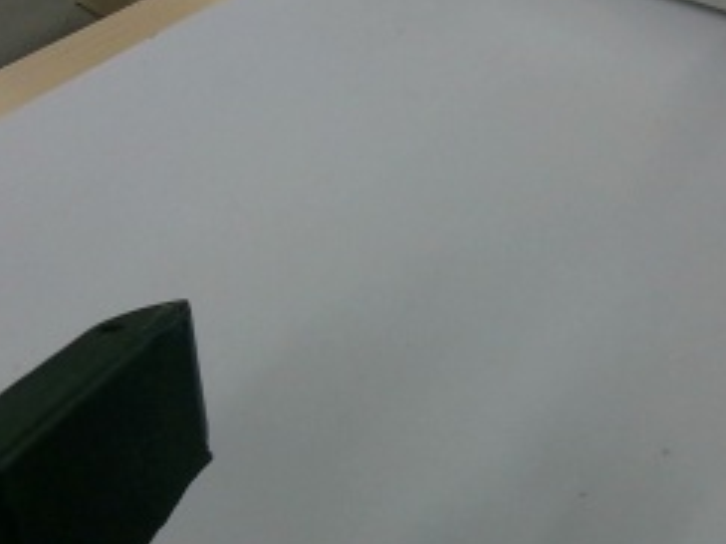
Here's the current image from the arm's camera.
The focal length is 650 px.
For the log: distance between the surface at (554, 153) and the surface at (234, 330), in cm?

About 15.1 cm.

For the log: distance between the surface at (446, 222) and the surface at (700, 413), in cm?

About 12.0 cm.

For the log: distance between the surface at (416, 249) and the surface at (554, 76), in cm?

About 12.9 cm.

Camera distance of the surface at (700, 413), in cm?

18.6 cm from the camera.

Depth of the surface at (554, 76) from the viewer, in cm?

Its depth is about 31.1 cm.

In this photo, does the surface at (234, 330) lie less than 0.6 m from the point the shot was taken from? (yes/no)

Yes

